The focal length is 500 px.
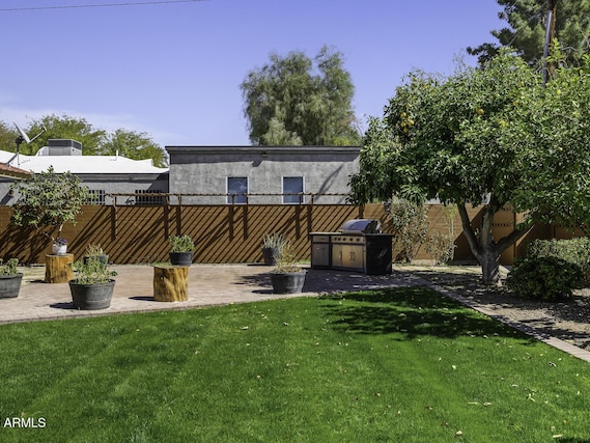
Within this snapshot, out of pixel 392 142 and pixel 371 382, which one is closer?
pixel 371 382

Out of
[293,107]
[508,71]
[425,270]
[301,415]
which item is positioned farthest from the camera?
[293,107]

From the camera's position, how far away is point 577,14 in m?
26.1

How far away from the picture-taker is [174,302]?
350 inches

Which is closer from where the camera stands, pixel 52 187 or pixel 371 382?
pixel 371 382

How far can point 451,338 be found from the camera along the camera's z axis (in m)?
6.32

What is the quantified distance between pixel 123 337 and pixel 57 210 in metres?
10.4

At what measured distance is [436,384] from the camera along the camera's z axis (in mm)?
4698

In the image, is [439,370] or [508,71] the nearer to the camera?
[439,370]

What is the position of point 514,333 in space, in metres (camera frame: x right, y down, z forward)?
(2.94, 1.50, 6.64)

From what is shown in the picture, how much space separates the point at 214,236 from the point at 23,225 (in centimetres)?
601

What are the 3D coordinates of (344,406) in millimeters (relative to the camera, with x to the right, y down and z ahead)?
(417, 1543, 4170)

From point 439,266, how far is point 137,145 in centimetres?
4399

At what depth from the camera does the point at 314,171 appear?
61.1 ft

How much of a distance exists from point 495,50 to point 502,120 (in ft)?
81.6

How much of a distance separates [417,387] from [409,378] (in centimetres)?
25

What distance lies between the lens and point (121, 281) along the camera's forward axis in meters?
11.9

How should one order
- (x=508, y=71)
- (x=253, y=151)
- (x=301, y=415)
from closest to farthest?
(x=301, y=415) → (x=508, y=71) → (x=253, y=151)

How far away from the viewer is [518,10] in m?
28.7

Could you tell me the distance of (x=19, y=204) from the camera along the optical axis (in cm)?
1596

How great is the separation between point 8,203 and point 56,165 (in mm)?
3231

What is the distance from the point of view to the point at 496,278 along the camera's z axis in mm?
10924

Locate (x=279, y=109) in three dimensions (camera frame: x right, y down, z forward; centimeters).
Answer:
(-102, -737, 3289)
